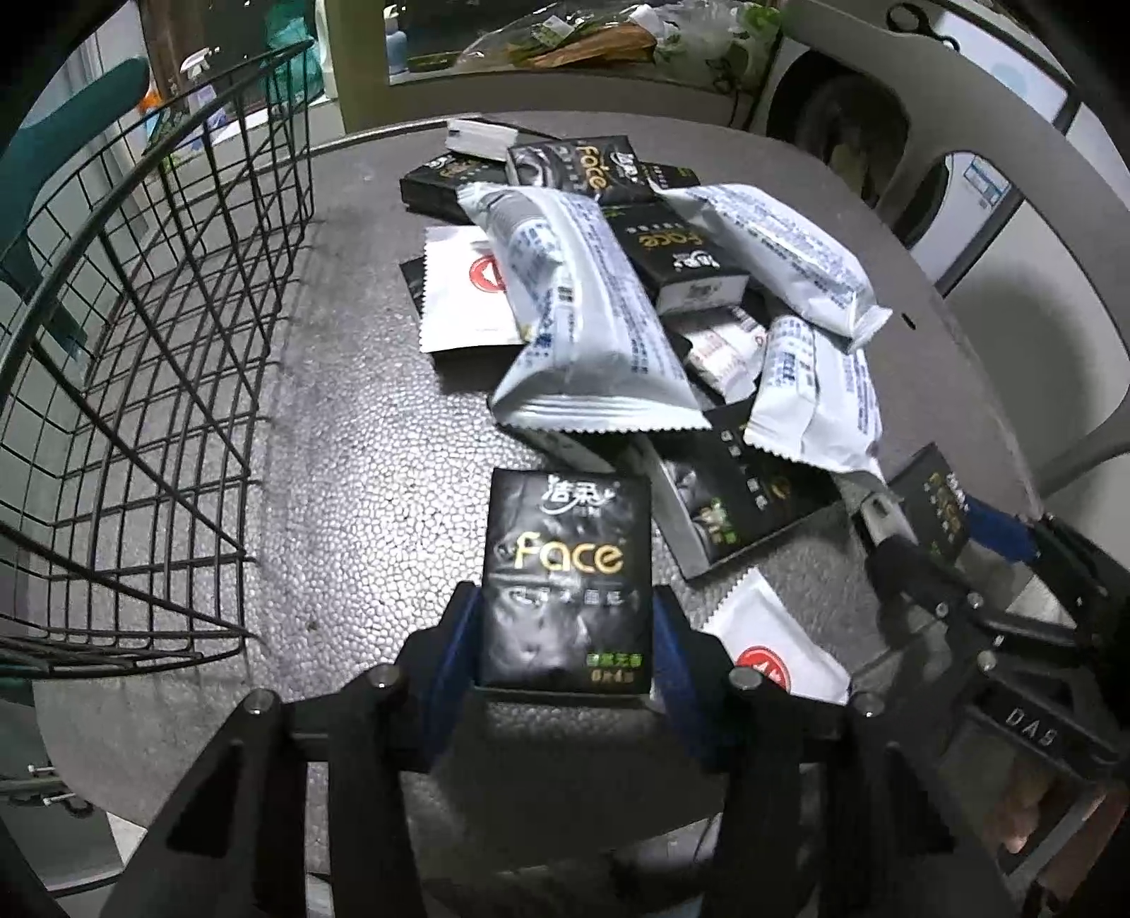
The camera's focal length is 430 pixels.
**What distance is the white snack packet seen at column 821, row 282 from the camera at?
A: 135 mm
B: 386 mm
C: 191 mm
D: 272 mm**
A

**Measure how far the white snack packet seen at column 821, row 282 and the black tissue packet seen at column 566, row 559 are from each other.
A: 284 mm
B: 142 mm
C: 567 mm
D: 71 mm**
B

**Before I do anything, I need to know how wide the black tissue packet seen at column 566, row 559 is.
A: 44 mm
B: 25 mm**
A

